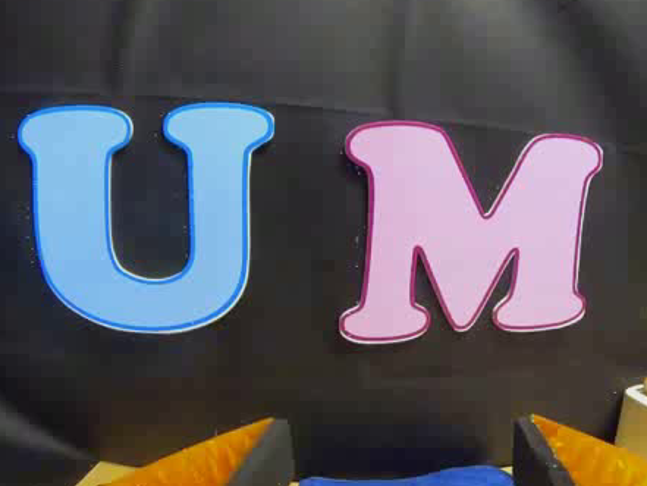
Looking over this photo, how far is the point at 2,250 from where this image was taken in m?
0.520

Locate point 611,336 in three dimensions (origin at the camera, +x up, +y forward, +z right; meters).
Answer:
(-0.171, 0.588, 0.422)

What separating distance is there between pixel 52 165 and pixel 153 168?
0.139m

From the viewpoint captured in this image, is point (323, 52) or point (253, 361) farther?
point (253, 361)

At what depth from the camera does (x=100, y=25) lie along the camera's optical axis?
505 millimetres

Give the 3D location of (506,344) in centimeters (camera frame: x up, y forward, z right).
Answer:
(-16.3, 59.1, 24.7)

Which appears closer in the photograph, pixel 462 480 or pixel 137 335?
pixel 137 335

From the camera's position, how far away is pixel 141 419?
2.059 feet

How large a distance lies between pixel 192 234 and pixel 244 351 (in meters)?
0.184

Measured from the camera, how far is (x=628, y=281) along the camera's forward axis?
1.858 ft

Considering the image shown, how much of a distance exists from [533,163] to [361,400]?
42.9 cm

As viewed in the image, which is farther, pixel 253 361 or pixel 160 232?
pixel 253 361

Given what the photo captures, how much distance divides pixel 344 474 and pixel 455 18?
0.795m

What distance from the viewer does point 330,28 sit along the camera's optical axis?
527mm

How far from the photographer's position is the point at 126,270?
1.759 ft

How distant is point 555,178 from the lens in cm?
54.2

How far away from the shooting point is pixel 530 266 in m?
0.561

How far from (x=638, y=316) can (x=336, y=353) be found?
45.5cm

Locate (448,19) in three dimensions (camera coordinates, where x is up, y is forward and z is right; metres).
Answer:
(0.334, 0.531, 0.157)

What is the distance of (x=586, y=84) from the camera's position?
53.1 centimetres

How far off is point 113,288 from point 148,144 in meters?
0.202
